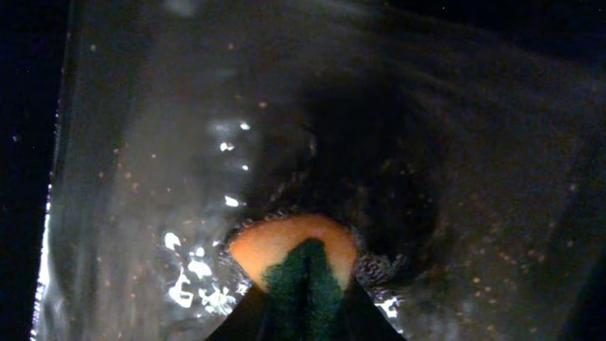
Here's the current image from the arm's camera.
Q: How far off is the spot at pixel [563, 114] from whoever took this picture?
A: Roughly 82 millimeters from the viewpoint.
Q: dist the spot at pixel [114, 93] to the spot at pixel [411, 120]?
A: ~91 millimeters
Q: Estimate the camera's range to the spot at pixel [411, 120].
A: 87 millimeters.
